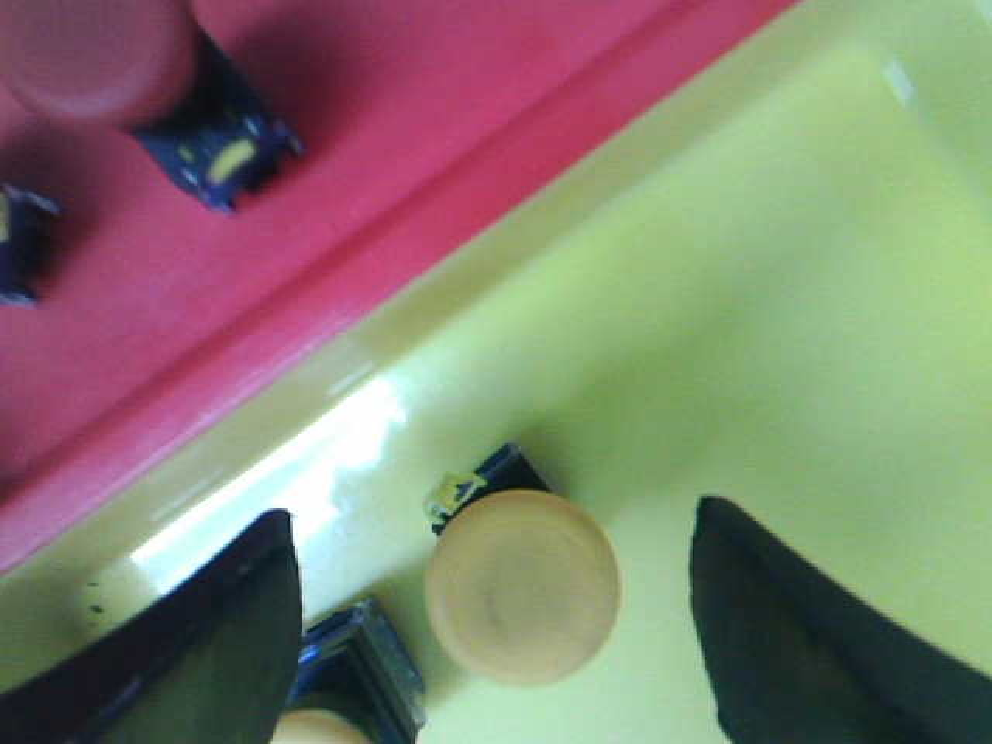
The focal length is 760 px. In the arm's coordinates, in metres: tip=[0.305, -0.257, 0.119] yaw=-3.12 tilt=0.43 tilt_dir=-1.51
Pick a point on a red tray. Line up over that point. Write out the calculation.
Red tray: at (436, 109)
Going straight down, the gripper lands at: (512, 529)
Offset right in the picture ~ -0.021 m
Offset up in the picture ~ 0.110 m
Picture right, in the arm's axes = (cos(yaw), sin(yaw)) = (cos(-3.12), sin(-3.12)) = (-1.000, -0.022)
Picture up, in the arm's axes = (-sin(yaw), cos(yaw)) = (0.022, -1.000)
Move = offset right * picture right + offset up * picture up = -0.021 * (-1.000, -0.022) + 0.110 * (0.022, -1.000) = (0.023, -0.110) m
Target = tip + move = (0.305, -0.257) + (0.023, -0.110) = (0.328, -0.367) m
Distance to move = sqrt(0.023**2 + (-0.110)**2) = 0.112 m
Lined up to begin with (within 0.02 m)? 0.112 >= 0.02, so no
